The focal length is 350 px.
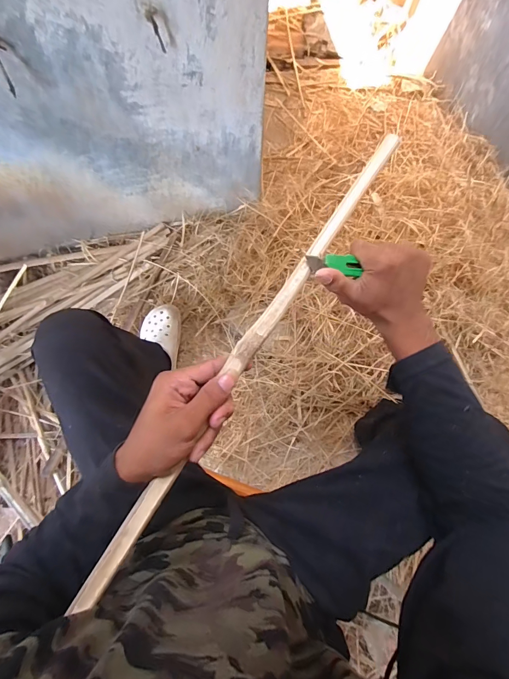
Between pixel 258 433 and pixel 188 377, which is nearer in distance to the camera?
pixel 188 377

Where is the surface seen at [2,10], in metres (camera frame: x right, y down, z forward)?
(-0.357, -0.466, 0.490)

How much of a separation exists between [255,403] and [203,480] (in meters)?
0.32

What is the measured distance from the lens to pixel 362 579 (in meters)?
0.47

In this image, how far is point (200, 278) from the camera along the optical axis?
944mm

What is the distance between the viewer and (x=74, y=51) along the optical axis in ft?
1.83

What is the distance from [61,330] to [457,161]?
109.9 centimetres

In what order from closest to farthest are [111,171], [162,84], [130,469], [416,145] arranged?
[130,469]
[162,84]
[111,171]
[416,145]

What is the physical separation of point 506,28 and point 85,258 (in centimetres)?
125.5

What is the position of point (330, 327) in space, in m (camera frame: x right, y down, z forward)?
(0.179, -0.028, 0.813)

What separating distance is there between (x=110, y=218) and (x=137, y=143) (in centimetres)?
25.4

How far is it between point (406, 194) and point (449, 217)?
0.428 feet

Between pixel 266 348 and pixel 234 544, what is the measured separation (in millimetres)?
504

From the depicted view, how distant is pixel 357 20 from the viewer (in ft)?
4.21

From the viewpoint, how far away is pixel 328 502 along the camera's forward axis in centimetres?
51.4

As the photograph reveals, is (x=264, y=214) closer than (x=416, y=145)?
Yes

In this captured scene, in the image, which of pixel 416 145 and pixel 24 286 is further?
pixel 416 145

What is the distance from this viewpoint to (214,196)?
93.3 cm

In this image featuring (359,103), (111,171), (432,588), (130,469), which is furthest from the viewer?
(359,103)

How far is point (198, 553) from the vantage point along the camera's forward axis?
1.442 feet

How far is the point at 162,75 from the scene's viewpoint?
0.62 meters

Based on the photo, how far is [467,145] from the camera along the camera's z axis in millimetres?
1008

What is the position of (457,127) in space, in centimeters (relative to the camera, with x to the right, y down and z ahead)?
(61.7, -64.4, 105.2)
